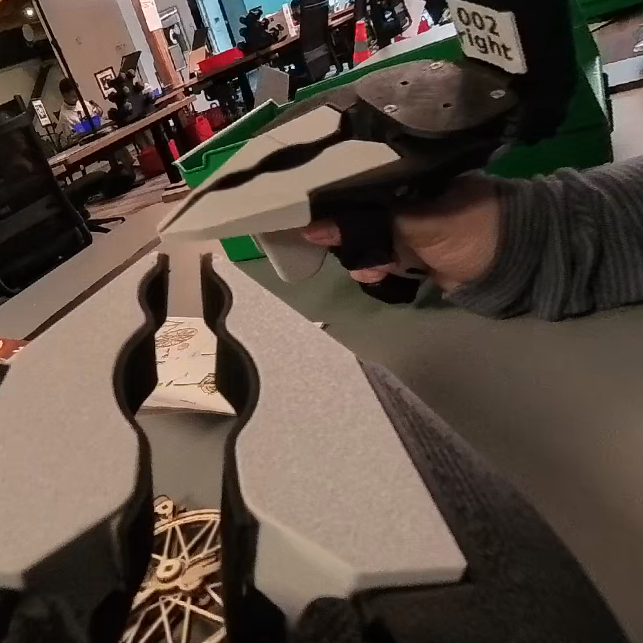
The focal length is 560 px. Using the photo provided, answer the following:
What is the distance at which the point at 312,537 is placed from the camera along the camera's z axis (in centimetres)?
7.0

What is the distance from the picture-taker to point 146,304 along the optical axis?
0.107 m

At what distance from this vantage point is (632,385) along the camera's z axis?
9.69 inches

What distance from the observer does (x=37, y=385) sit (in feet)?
0.270

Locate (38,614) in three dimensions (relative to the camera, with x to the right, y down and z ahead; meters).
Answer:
(-0.031, 0.031, 0.054)

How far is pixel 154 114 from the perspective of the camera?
10.311 ft

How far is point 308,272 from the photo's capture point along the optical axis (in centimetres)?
26.9

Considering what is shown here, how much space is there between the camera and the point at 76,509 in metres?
0.065

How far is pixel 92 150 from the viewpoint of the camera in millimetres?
2686

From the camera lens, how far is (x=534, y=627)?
0.219 ft
